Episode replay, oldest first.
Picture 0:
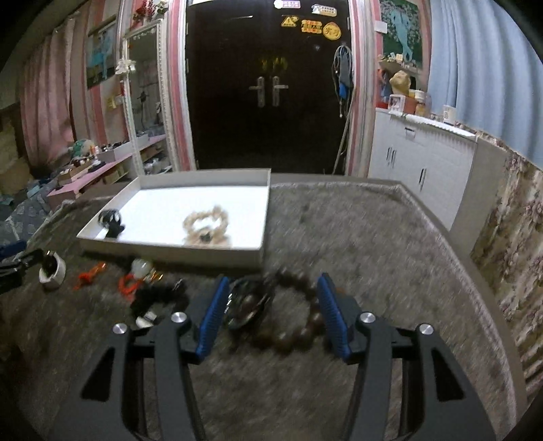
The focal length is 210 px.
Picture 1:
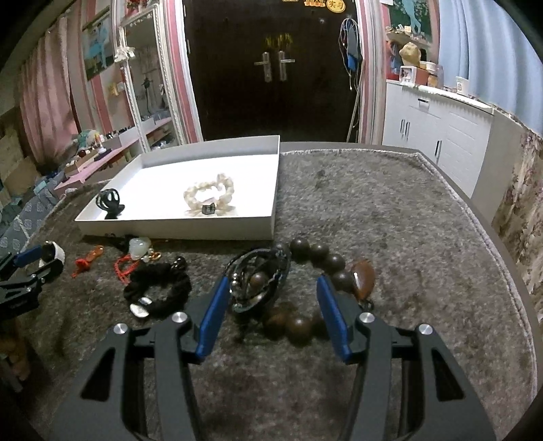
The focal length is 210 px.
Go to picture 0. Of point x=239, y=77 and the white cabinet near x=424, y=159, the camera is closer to the white cabinet near x=424, y=159.
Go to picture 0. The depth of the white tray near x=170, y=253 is 9.5 inches.
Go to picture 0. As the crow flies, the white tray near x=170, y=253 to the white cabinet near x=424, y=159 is 45.2 inches.
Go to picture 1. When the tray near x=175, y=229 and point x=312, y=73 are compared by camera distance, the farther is point x=312, y=73.
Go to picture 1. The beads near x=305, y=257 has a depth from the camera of 7.7 inches.
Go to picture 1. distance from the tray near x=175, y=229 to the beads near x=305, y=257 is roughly 5.6 inches
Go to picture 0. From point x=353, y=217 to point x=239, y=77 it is 67.1 inches.
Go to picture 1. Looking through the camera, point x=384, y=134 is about 52.7 inches away.
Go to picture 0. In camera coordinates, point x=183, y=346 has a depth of 2.4 inches.
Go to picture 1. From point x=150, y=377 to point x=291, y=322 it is 4.9 inches.
